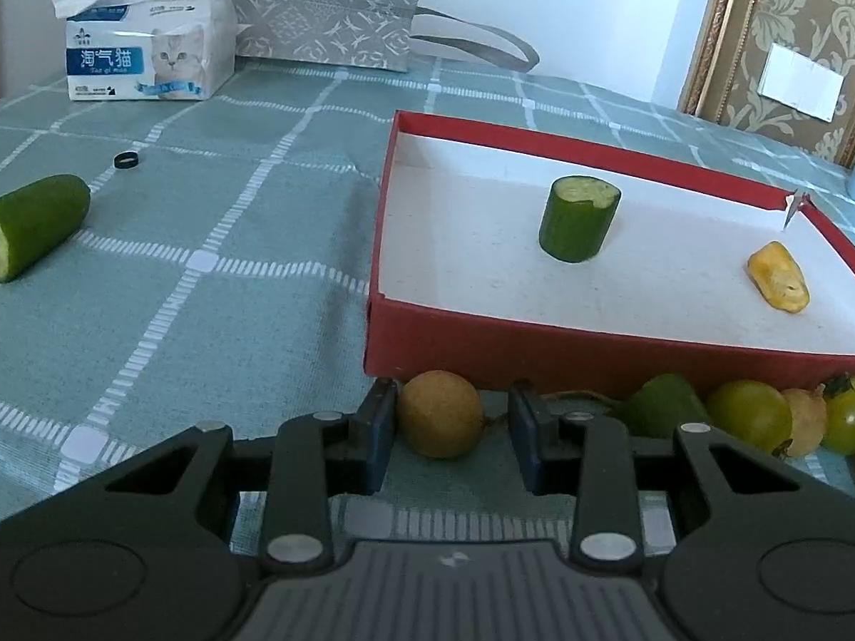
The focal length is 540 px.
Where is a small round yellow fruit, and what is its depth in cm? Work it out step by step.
Pixel: (440, 405)
Edge pixels: (440, 371), (440, 458)
Apparent span = 458 - 371 = 87 px
Real span ~ 2.6 cm
Distance from the camera = focal length * real span / apparent span = 540 * 2.6 / 87 = 16.1 cm
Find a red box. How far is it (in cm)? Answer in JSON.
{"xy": [463, 192], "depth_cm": 31.0}
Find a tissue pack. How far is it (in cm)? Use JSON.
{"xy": [162, 48], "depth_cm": 34.0}
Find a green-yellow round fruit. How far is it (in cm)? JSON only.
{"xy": [752, 411], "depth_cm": 16.0}
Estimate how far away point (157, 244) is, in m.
0.220
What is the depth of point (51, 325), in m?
0.164
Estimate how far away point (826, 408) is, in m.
0.179
